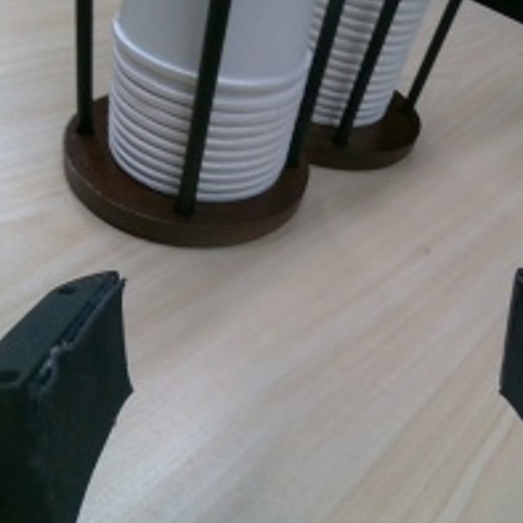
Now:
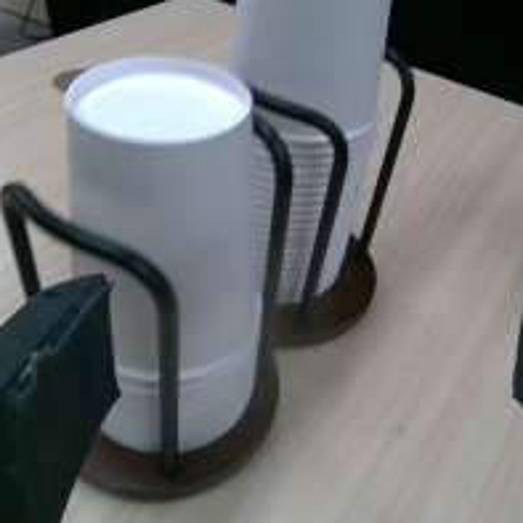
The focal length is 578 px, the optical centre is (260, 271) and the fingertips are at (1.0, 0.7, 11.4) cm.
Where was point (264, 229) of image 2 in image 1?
[320, 11]
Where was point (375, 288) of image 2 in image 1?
[417, 136]
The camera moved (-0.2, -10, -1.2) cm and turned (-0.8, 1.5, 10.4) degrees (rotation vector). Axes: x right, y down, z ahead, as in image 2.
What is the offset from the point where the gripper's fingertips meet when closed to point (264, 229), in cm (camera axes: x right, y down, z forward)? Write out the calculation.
Same point in image 1: (320, 11)
Lens distortion: small
With the camera's turn undone = (320, 11) rotated by (0.8, -1.5, -10.4) degrees = (256, -4)
Disparity in y = -4 - 229 = -233 px
Pixels from centre = -4 - 271 = -275 px
Depth = (focal length · move down - pixels from centre · move ahead) / disparity = (578 · (-10) - (-275) · (-1.2)) / (-233) = (-5780 - 330) / (-233) = -6110 / (-233) = 26.2 cm
Right of the camera = (x - centre x) · depth / focal length = (264 - 260) · 26.2 / 578 = 0.2 cm
Down from the camera = (y - centre y) · depth / focal length = (229 - 271) · 26.2 / 578 = -1.9 cm
Offset = (right, down, depth) - fingertips = (0.2, -1.9, 26.2) - (1.0, 0.7, 11.4) = (-0.8, -2.6, 14.8) cm
If I closed now, would that point be between the fingertips? no
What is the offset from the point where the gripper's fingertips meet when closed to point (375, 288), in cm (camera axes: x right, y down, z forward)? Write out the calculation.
Same point in image 1: (417, 136)
Lens distortion: small
With the camera's turn undone = (417, 136) rotated by (0.8, -1.5, -10.4) degrees = (374, 104)
Disparity in y = 104 - 288 = -184 px
Pixels from centre = 104 - 271 = -167 px
Depth = (focal length · move down - pixels from centre · move ahead) / disparity = (578 · (-10) - (-167) · (-1.2)) / (-184) = (-5780 - 200.4) / (-184) = -5980.4 / (-184) = 32.5 cm
Right of the camera = (x - centre x) · depth / focal length = (375 - 260) · 32.5 / 578 = 6.5 cm
Down from the camera = (y - centre y) · depth / focal length = (288 - 271) · 32.5 / 578 = 1.0 cm
Offset = (right, down, depth) - fingertips = (6.5, 1.0, 32.5) - (1.0, 0.7, 11.4) = (5.5, 0.3, 21.1) cm
If I closed now, would that point be between the fingertips? no
